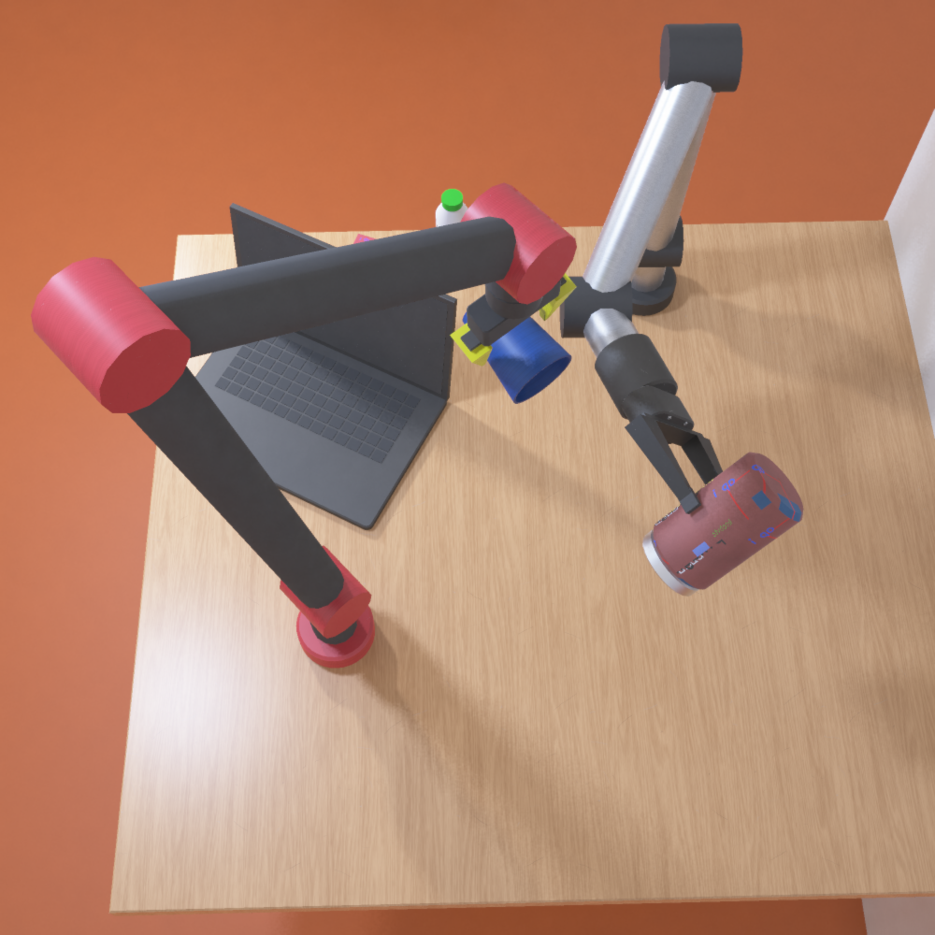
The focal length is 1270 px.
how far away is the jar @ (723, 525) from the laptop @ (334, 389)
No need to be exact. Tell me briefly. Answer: About 68 cm apart.
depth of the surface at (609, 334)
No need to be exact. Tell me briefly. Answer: Its depth is about 140 cm.
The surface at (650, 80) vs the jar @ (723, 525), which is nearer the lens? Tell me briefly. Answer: The jar @ (723, 525) is the nearer one.
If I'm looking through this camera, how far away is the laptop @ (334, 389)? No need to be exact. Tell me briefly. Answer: Looks like 175 cm.
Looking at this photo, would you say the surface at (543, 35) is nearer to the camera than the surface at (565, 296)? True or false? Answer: False
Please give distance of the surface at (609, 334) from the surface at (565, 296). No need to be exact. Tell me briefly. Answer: My estimate is 12 cm.
